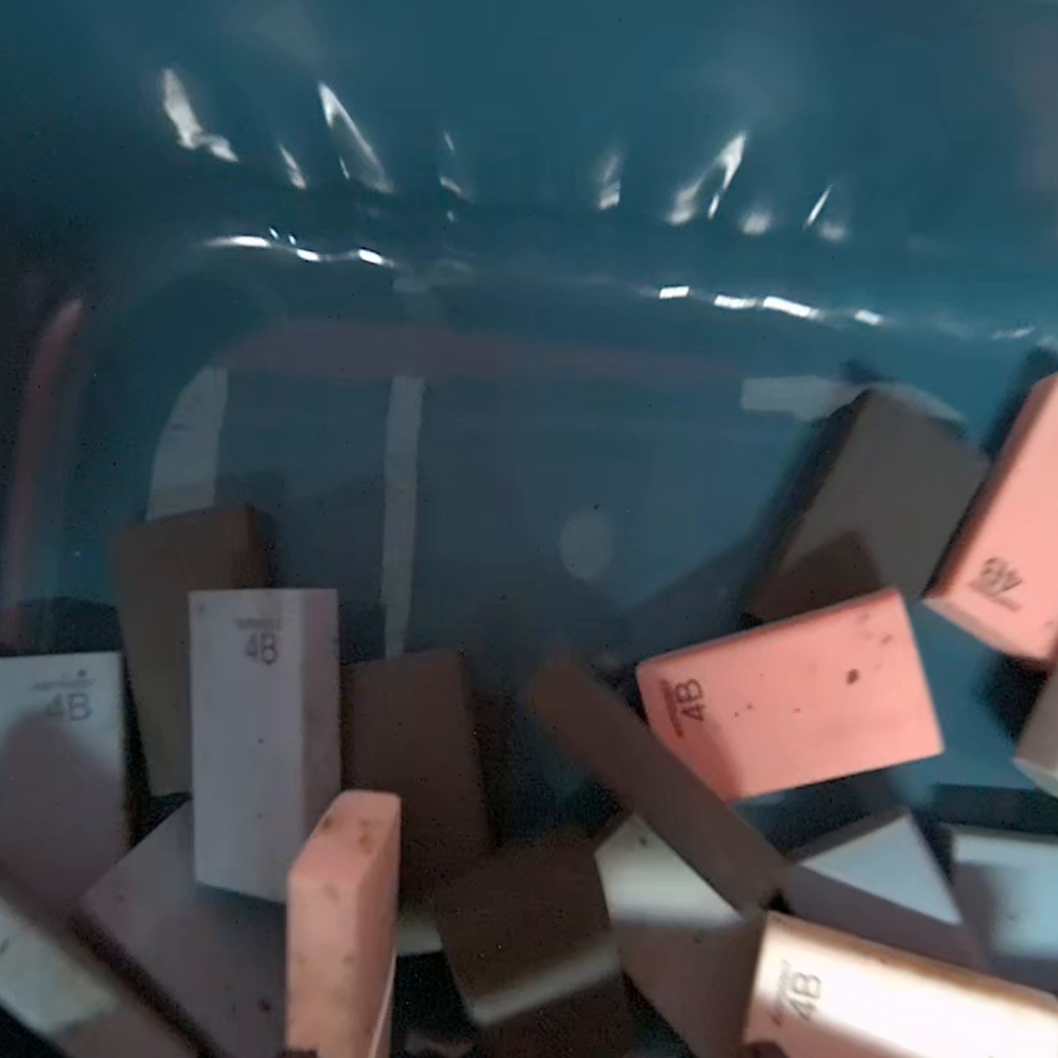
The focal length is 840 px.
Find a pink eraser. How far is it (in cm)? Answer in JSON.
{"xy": [348, 871], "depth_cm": 11.0}
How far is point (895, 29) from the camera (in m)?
0.10
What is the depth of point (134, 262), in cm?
14.9
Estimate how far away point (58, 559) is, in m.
0.15
